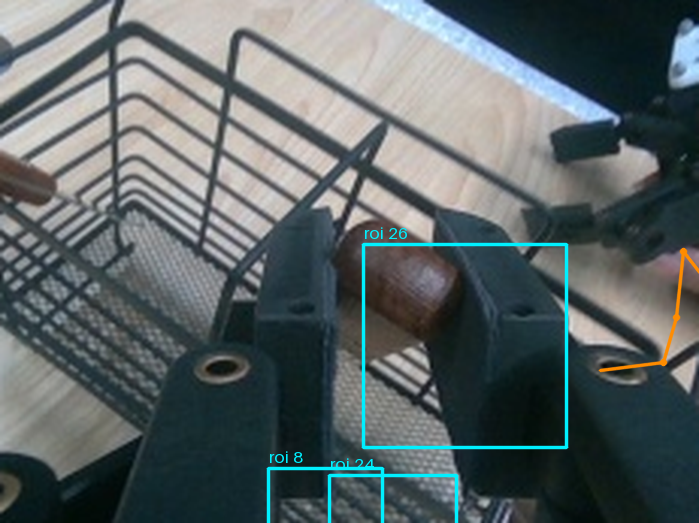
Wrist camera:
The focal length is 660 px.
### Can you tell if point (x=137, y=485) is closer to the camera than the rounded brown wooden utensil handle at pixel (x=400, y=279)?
yes

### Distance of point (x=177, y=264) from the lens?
The depth is 31.8 cm.

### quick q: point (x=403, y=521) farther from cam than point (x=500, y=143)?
no

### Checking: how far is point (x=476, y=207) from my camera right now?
40.1 cm, roughly.

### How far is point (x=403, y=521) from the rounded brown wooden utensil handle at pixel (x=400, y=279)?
Looks like 21.0 cm.

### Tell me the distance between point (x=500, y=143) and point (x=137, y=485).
roughly 41.7 cm

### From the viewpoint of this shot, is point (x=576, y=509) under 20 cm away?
yes

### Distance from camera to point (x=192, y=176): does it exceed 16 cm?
yes

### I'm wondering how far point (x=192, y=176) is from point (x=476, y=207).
Looks like 17.0 cm.

